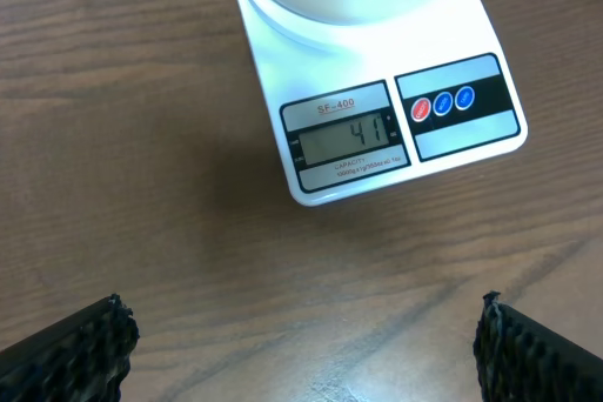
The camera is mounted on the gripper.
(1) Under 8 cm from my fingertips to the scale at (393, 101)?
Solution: nope
